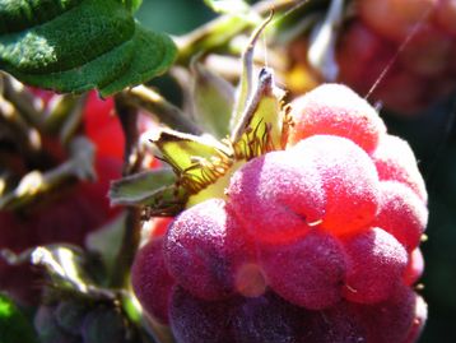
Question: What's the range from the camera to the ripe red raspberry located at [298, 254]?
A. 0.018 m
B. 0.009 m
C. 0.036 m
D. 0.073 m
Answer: D

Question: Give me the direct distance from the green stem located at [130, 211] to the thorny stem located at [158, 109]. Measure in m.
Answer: 0.007 m

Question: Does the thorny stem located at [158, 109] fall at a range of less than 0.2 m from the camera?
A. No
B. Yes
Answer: B

